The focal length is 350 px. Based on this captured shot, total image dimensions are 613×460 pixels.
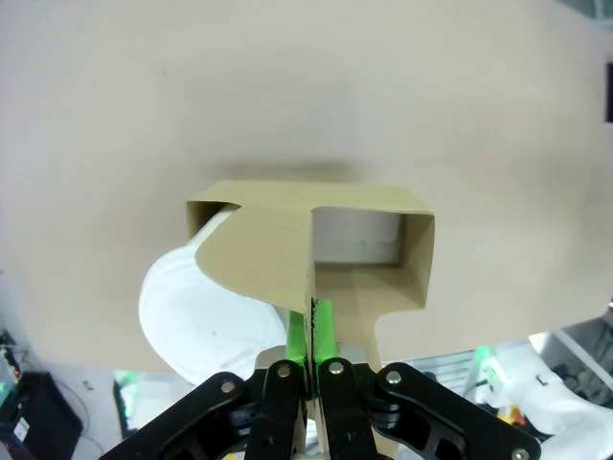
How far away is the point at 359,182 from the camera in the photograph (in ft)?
1.381

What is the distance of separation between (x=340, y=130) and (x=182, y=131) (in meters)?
0.187

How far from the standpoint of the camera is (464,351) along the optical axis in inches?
21.02

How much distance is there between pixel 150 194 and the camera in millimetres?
398

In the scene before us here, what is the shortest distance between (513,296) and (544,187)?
7.43 inches

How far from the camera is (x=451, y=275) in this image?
479mm

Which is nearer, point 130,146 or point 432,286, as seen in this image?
point 130,146

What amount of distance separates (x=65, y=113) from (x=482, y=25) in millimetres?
560

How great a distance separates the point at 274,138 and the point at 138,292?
0.277 metres

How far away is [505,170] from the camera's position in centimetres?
43.4

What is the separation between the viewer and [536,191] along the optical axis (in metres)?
0.450

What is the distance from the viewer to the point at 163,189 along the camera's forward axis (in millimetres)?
398

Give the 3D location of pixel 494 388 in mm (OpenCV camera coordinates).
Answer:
(449, 366, 688)

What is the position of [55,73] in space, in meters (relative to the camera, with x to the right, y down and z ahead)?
(-0.326, -0.210, 0.330)

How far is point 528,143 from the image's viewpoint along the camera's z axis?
0.424 m

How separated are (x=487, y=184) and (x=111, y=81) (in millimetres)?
512

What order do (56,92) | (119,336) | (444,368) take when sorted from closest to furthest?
(56,92) → (119,336) → (444,368)

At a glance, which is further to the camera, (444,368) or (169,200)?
(444,368)

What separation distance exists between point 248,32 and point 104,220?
11.65 inches

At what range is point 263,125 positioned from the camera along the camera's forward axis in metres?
0.387

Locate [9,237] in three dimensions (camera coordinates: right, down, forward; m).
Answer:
(-0.450, 0.003, 0.387)

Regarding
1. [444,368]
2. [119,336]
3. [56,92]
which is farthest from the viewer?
[444,368]

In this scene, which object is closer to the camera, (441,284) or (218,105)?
(218,105)
